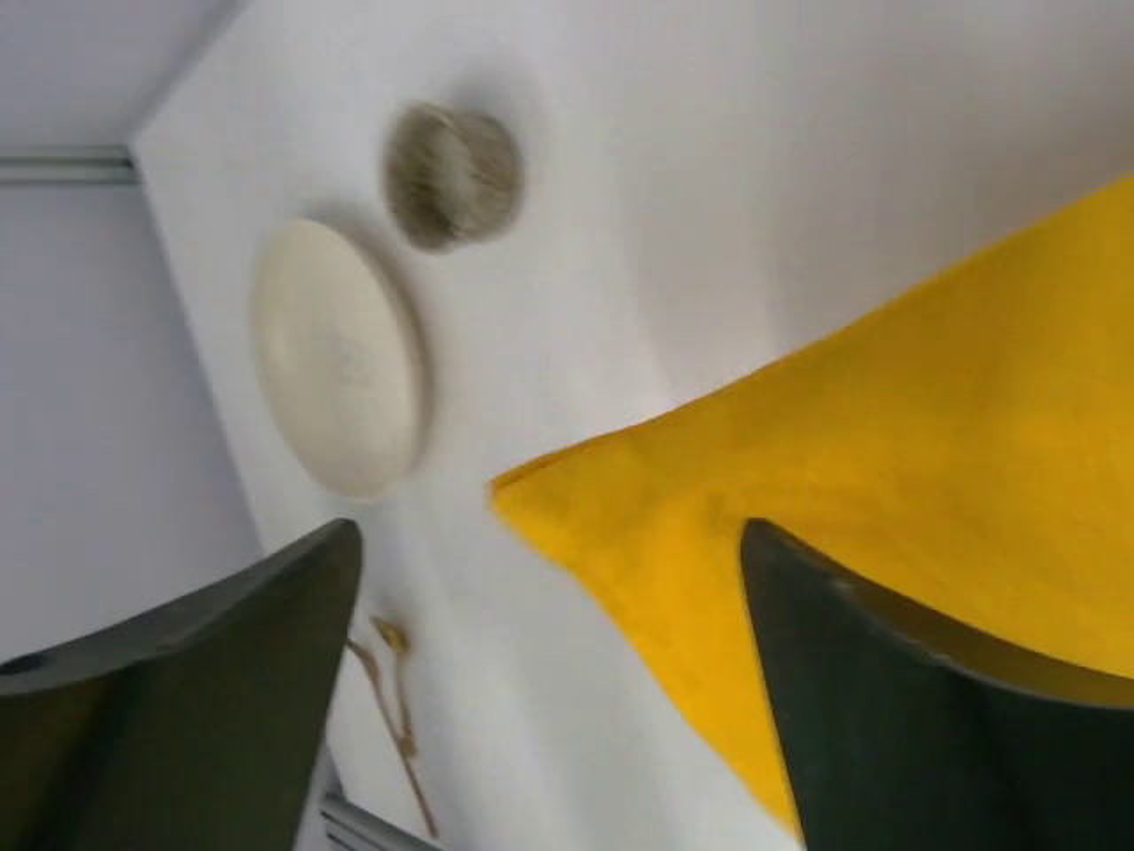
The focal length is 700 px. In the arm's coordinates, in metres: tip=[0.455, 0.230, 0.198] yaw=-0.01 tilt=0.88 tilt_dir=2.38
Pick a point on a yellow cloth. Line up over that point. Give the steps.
Yellow cloth: pixel (975, 444)
Where the gripper would land: (846, 380)
Offset right in the image ≈ 0.050 m
Offset up in the image ≈ -0.012 m
Image right, in the arm's axes = (cos(yaw), sin(yaw)) = (cos(-0.01), sin(-0.01)) = (1.000, -0.010)
Image up, in the arm's axes = (-sin(yaw), cos(yaw)) = (0.010, 1.000)
Move = offset right * image right + offset up * image up = 0.050 * (1.000, -0.010) + (-0.012) * (0.010, 1.000) = (0.050, -0.013) m
Goal = tip + move = (0.455, 0.230) + (0.050, -0.013) = (0.505, 0.217) m
Length of the move = sqrt(0.050^2 + (-0.013)^2) = 0.052 m
Already lined up (within 0.02 m)? 0.052 >= 0.02, so no
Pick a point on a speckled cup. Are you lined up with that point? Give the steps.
Speckled cup: pixel (450, 167)
Where the gripper would land: (846, 380)
Offset right in the image ≈ -0.226 m
Offset up in the image ≈ 0.085 m
Image right, in the arm's axes = (cos(yaw), sin(yaw)) = (cos(-0.01), sin(-0.01)) = (1.000, -0.010)
Image up, in the arm's axes = (-sin(yaw), cos(yaw)) = (0.010, 1.000)
Move = offset right * image right + offset up * image up = -0.226 * (1.000, -0.010) + 0.085 * (0.010, 1.000) = (-0.225, 0.087) m
Goal = tip + move = (0.455, 0.230) + (-0.225, 0.087) = (0.230, 0.317) m
Length of the move = sqrt((-0.225)^2 + 0.087^2) = 0.241 m
Lined up (within 0.02 m)? 0.241 >= 0.02, so no
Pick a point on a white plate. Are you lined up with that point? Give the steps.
White plate: pixel (332, 332)
Where the gripper would land: (846, 380)
Offset right in the image ≈ -0.379 m
Offset up in the image ≈ -0.027 m (measured in the arm's xy plane; from this camera angle, the point appears above the landing spot)
Image right, in the arm's axes = (cos(yaw), sin(yaw)) = (cos(-0.01), sin(-0.01)) = (1.000, -0.010)
Image up, in the arm's axes = (-sin(yaw), cos(yaw)) = (0.010, 1.000)
Move = offset right * image right + offset up * image up = -0.379 * (1.000, -0.010) + (-0.027) * (0.010, 1.000) = (-0.379, -0.023) m
Goal = tip + move = (0.455, 0.230) + (-0.379, -0.023) = (0.076, 0.207) m
Length of the move = sqrt((-0.379)^2 + (-0.023)^2) = 0.380 m
Lined up (within 0.02 m)? 0.380 >= 0.02, so no
